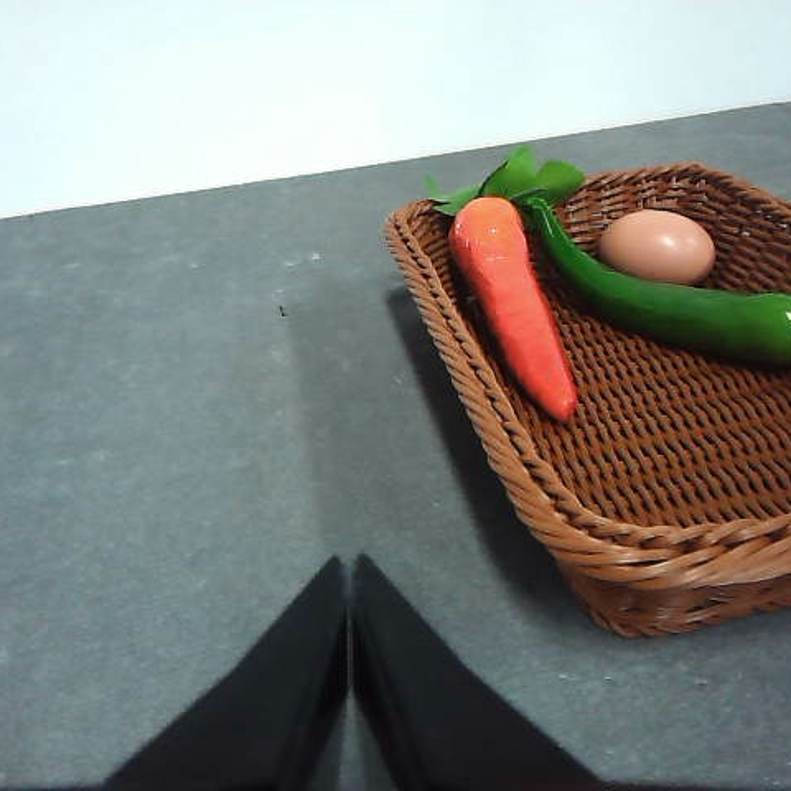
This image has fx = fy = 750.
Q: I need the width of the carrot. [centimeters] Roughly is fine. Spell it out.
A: three centimetres
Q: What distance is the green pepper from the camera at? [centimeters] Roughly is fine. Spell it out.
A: thirty-six centimetres
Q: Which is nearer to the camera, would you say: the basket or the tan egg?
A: the basket
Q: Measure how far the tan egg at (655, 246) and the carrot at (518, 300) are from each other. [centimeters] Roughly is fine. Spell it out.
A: ten centimetres
